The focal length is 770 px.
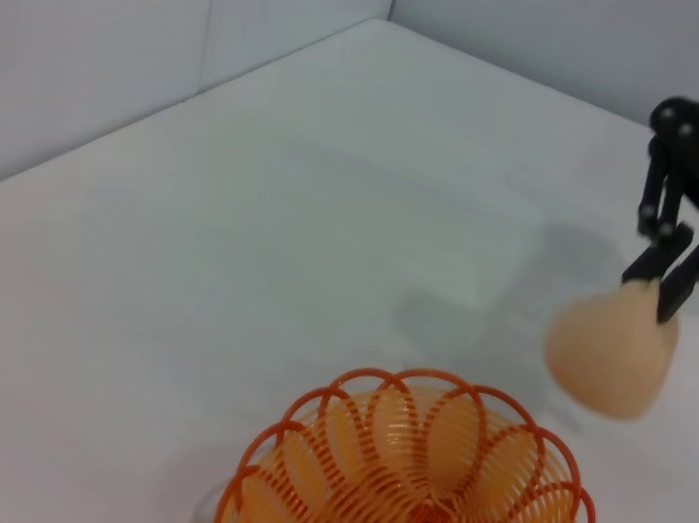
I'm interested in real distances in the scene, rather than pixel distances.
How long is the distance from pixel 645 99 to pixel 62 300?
26.90 inches

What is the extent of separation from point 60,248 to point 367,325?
0.603 feet

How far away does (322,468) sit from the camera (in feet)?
1.111

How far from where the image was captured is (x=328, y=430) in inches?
13.47

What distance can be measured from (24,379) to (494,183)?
417mm

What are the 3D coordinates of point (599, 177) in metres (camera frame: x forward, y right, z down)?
(0.715, 0.228, -0.077)

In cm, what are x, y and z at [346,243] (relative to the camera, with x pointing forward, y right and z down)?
(52.3, -0.2, -1.3)

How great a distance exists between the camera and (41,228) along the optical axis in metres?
0.450

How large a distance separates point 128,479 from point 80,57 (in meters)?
0.282

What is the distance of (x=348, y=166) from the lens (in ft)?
1.999

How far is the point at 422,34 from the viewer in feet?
3.029

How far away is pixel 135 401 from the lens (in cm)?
36.8

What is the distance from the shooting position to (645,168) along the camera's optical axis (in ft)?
2.483

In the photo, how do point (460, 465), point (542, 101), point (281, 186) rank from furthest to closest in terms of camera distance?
point (542, 101) > point (281, 186) > point (460, 465)

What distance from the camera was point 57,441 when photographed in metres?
0.339

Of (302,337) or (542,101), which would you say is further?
(542,101)

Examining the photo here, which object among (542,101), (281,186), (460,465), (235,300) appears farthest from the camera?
(542,101)

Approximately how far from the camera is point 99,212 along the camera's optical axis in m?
0.476

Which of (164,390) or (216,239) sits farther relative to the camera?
(216,239)

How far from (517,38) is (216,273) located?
56.4cm

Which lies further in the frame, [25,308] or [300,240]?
[300,240]

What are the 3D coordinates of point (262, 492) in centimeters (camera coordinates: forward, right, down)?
(31.4, -3.6, 9.4)

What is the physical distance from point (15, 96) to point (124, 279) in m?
0.131
